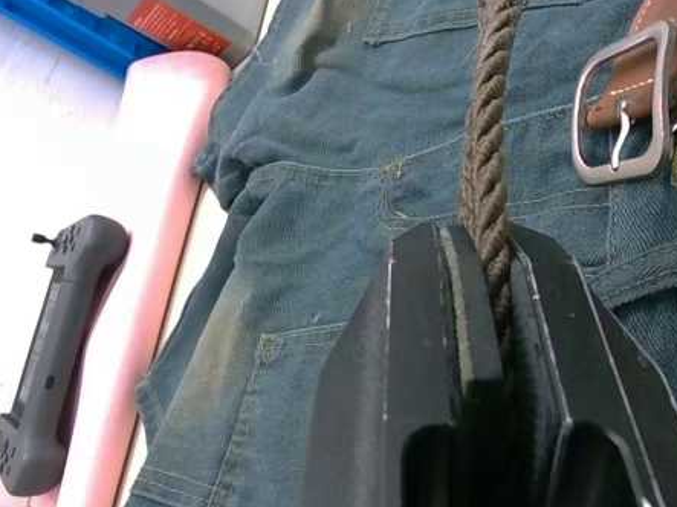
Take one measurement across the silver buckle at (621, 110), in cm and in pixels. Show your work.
Real span ≈ 4.6 cm
Edge pixels: (620, 178), (624, 38)
Apparent span = √((624 - 620)² + (178 - 38)²) = 140 px
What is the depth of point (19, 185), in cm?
52.4
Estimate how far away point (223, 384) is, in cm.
32.9
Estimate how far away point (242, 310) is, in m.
0.346
